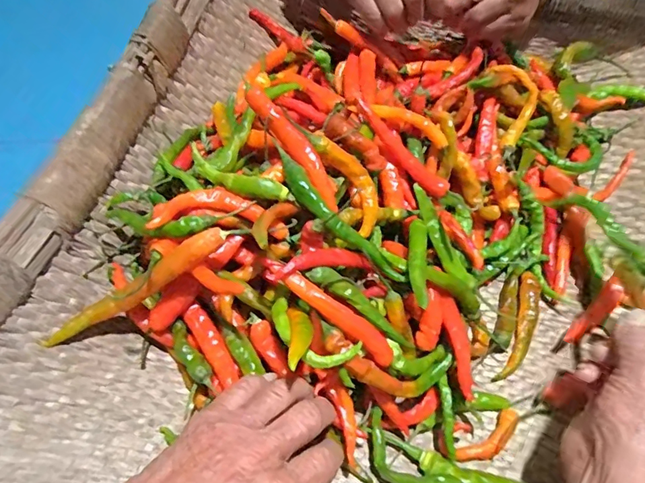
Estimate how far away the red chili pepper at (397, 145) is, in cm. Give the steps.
Endpoints: (357, 106), (446, 193)
Physical span ≈ 10.2 cm
Apparent span = √((446 - 357)² + (193 - 106)²) = 124 px
Focal length ≈ 470 px
Depth = focal length · physical span / apparent span = 470 · 10.2 / 124 = 38.7 cm
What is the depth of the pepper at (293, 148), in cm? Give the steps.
Endpoints: (245, 90), (337, 208)
Physical span ≈ 10.5 cm
Apparent span = √((337 - 245)² + (208 - 90)²) = 150 px
Depth = focal length · physical span / apparent span = 470 · 10.5 / 150 = 32.9 cm
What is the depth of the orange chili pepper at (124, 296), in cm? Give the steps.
Endpoints: (47, 347), (221, 229)
Physical span ≈ 13.9 cm
Apparent span = √((221 - 47)² + (347 - 229)²) = 210 px
Depth = focal length · physical span / apparent span = 470 · 13.9 / 210 = 31.1 cm
